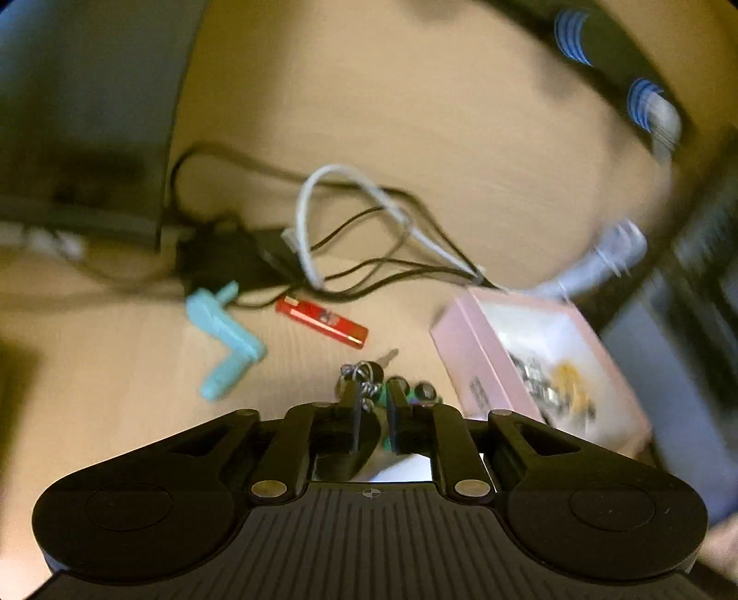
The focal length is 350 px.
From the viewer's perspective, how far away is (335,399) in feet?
0.815

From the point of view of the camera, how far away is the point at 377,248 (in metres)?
0.374

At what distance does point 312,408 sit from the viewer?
95 millimetres

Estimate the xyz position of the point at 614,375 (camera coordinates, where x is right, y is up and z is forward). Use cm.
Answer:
(28.7, -8.2, 32.4)

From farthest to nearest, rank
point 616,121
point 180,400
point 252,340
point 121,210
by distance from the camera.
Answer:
1. point 616,121
2. point 252,340
3. point 180,400
4. point 121,210

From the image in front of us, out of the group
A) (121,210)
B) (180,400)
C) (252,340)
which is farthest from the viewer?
(252,340)

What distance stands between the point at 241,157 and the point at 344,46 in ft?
0.443

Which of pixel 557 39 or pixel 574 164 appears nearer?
pixel 557 39

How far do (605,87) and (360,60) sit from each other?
0.263m

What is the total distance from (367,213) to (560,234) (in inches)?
10.21

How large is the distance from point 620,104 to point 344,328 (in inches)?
15.42

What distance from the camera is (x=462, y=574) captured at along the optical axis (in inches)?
1.54

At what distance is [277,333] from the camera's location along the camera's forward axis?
274 mm

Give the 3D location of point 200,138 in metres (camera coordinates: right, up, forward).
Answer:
(-0.152, 0.151, 0.257)

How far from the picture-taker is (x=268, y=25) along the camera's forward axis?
0.657 feet

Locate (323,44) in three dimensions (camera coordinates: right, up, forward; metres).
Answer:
(-0.038, 0.214, 0.221)

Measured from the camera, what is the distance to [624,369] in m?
0.376

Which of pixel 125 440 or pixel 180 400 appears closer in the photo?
pixel 125 440

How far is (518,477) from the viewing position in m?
0.064

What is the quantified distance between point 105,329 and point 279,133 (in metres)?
0.218

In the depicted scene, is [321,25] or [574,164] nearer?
[321,25]

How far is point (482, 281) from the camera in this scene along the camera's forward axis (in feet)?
1.368

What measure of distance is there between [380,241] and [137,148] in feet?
0.888
